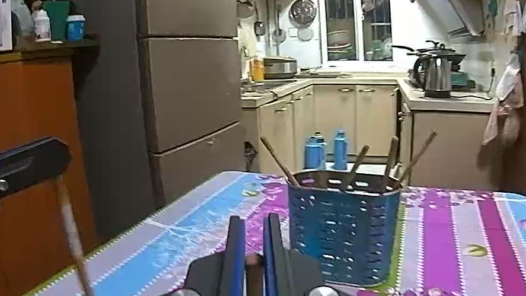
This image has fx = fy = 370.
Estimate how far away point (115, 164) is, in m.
1.156
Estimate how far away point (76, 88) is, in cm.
116.5
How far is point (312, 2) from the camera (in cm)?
348.5
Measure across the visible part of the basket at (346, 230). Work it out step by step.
Real size ≈ 14.1 cm
Edge pixels: (289, 223), (395, 232)
Size in pixels = √((395 − 289)² + (232 − 223)²) = 106 px
